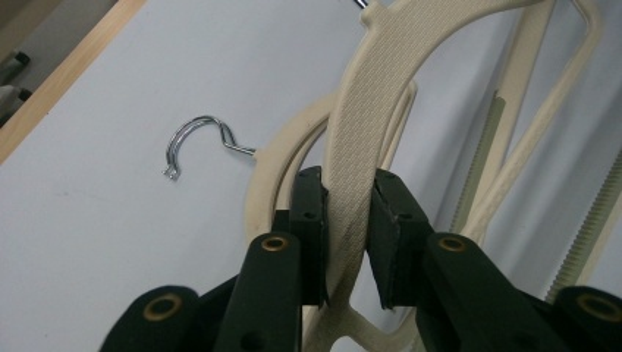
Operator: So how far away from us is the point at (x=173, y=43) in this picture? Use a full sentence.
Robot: In camera coordinates, the point at (x=173, y=43) has a depth of 29.2 cm.
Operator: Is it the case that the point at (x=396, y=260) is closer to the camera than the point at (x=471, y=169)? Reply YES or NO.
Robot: YES.
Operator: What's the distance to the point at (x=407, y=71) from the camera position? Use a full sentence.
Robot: From the lens, the point at (x=407, y=71) is about 8.2 cm away.
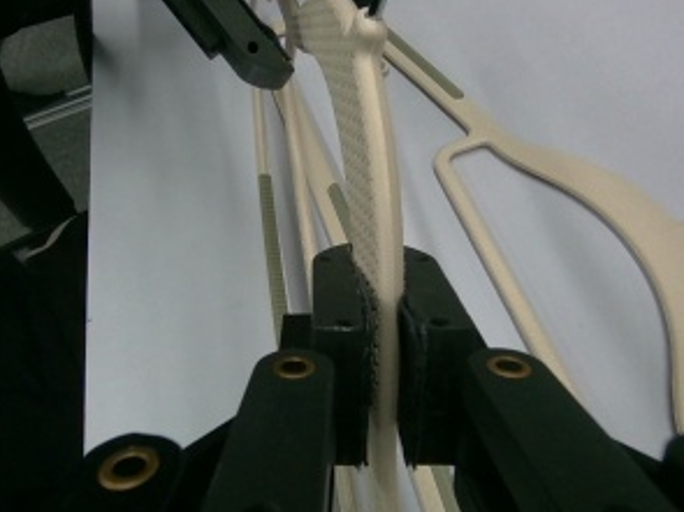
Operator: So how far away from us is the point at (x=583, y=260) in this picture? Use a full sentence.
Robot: In camera coordinates, the point at (x=583, y=260) has a depth of 19.6 cm.
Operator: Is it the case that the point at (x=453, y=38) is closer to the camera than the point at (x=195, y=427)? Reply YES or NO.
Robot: NO.
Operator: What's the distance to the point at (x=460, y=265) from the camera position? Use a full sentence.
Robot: From the lens, the point at (x=460, y=265) is about 20.4 cm away.
